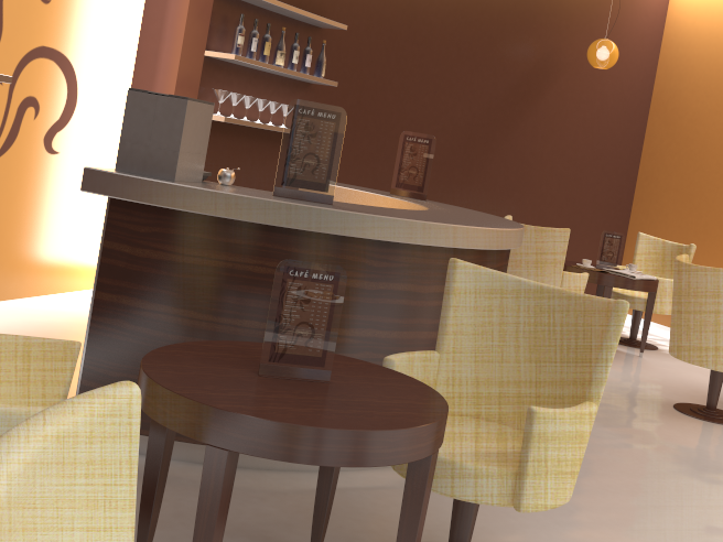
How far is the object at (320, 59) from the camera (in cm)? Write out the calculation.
Edges: (323, 40), (317, 77)
Actual span ≈ 29.1 cm
Span in the image = √((323 − 317)² + (77 − 40)²) = 37 px
Focal length ≈ 980 px
Distance = focal length × actual span ÷ span in the image = 980 × 29.1 ÷ 37 = 770.8 cm
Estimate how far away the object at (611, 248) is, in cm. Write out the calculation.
Edges: (614, 232), (607, 267)
Actual span ≈ 30.6 cm
Span in the image = √((614 − 607)² + (267 − 232)²) = 36 px
Distance = focal length × actual span ÷ span in the image = 980 × 30.6 ÷ 36 = 833.0 cm
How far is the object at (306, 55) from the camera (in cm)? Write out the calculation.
Edges: (310, 37), (304, 74)
Actual span ≈ 28.9 cm
Span in the image = √((310 − 304)² + (74 − 37)²) = 37 px
Distance = focal length × actual span ÷ span in the image = 980 × 28.9 ÷ 37 = 765.5 cm
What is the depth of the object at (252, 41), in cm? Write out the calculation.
Edges: (256, 18), (250, 58)
Actual span ≈ 28.6 cm
Span in the image = √((256 − 250)² + (58 − 18)²) = 40 px
Distance = focal length × actual span ÷ span in the image = 980 × 28.6 ÷ 40 = 700.7 cm
